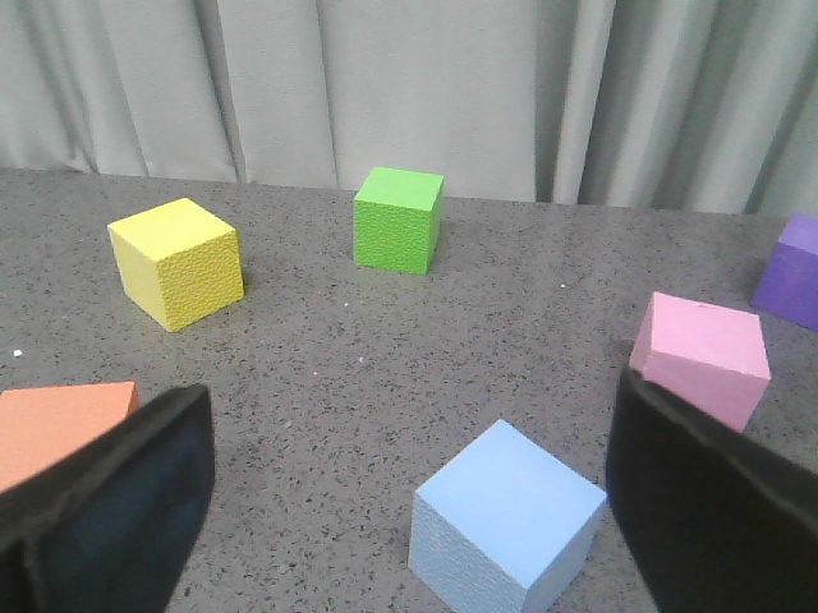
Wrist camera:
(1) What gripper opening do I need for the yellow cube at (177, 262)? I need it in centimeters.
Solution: ~8.9 cm
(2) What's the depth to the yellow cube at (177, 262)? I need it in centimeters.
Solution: ~40.9 cm
